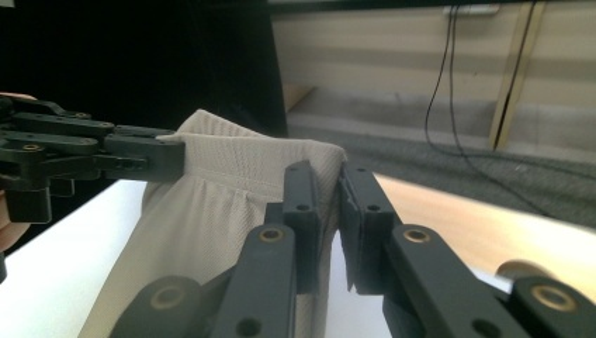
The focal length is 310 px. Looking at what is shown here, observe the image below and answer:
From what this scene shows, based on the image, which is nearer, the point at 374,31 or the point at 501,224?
the point at 501,224

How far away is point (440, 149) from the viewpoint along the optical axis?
1.432 m

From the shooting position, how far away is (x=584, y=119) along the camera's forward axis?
142.7 centimetres

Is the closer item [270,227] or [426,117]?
[270,227]

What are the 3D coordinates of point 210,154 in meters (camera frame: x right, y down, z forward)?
(-0.047, -0.008, 0.166)

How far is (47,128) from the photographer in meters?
0.174

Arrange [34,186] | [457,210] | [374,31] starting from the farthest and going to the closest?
1. [374,31]
2. [457,210]
3. [34,186]

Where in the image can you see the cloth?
(211, 211)

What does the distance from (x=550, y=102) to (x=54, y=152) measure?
1.484m

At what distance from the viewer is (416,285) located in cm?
5.6

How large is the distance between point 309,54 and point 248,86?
38.3 cm

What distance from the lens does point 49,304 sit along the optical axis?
33.0 centimetres

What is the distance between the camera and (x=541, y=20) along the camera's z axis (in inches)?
40.00

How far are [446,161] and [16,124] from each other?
1.452 metres

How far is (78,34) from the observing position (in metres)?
0.950

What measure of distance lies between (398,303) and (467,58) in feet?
4.508

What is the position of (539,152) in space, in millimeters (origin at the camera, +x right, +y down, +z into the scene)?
(1042, -68, 1307)

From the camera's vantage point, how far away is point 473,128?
1507 millimetres
